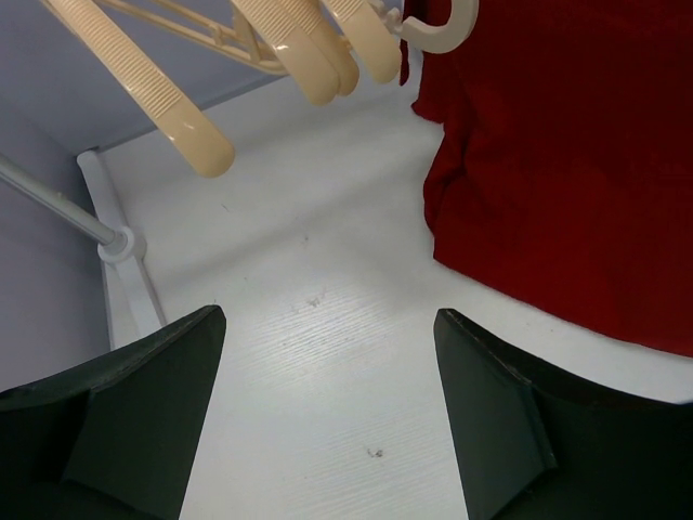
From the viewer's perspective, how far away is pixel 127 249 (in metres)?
0.57

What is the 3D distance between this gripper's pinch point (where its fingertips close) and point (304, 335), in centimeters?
37.5

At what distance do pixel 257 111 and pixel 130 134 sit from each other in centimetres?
21.8

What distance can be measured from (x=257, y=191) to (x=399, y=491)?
1.373ft

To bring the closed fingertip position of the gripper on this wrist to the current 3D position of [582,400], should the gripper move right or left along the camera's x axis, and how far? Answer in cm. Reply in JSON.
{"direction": "right", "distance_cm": 4.4}

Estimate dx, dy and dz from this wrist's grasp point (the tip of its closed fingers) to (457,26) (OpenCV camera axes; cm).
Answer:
(6.8, -14.6, 7.6)

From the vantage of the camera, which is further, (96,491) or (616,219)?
(616,219)

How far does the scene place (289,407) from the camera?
489mm

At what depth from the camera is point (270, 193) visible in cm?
59.5

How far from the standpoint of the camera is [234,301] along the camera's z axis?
0.55 m

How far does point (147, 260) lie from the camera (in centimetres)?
59.4

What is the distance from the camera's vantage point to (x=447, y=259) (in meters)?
0.51

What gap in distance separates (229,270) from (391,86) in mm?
357

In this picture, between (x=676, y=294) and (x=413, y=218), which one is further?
(x=413, y=218)

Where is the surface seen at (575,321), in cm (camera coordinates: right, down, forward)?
(25.5, 5.9, 45.9)

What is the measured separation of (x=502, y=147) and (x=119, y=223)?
1.700ft

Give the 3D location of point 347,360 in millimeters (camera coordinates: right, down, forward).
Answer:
(6, 109, 496)

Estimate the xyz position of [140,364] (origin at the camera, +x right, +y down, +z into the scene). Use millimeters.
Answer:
(-44, 21, 91)

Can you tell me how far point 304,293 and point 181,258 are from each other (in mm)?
188

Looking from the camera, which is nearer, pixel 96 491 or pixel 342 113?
pixel 96 491

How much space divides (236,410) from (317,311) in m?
0.15

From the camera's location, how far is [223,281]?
56.1cm

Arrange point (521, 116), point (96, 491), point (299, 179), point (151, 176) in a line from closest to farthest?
point (96, 491) → point (521, 116) → point (299, 179) → point (151, 176)

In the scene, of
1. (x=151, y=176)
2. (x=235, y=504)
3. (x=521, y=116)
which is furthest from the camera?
(x=151, y=176)

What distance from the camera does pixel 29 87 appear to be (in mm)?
576

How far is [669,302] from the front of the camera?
1.418 ft

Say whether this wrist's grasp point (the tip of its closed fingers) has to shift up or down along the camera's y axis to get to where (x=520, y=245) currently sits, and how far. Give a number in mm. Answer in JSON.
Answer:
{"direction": "up", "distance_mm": 41}
